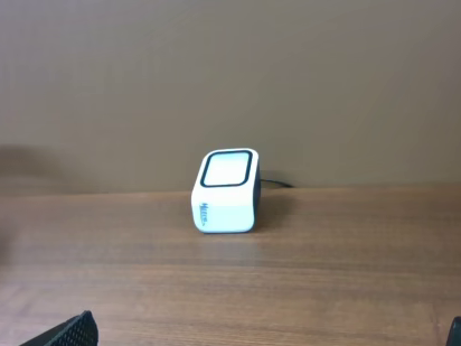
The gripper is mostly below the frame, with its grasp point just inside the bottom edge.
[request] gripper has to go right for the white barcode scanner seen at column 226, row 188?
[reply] No.
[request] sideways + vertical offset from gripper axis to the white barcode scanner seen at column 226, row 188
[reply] Left 67 mm / down 126 mm.
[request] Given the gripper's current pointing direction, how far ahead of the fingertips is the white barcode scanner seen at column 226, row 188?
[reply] 399 mm.
